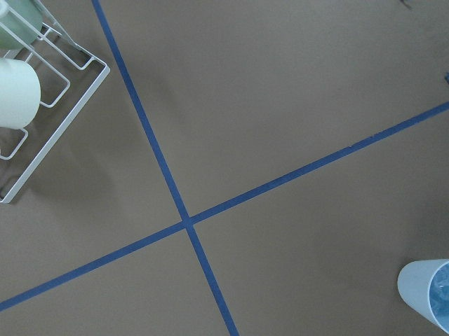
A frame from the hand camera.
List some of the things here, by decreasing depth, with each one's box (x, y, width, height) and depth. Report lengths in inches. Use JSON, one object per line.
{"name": "white dish rack", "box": [0, 0, 110, 203], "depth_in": 18.1}
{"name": "light green cup", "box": [0, 0, 43, 50], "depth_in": 14.7}
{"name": "white cup", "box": [398, 259, 51, 74], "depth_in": 13.8}
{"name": "white cup", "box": [0, 57, 41, 73], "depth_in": 13.2}

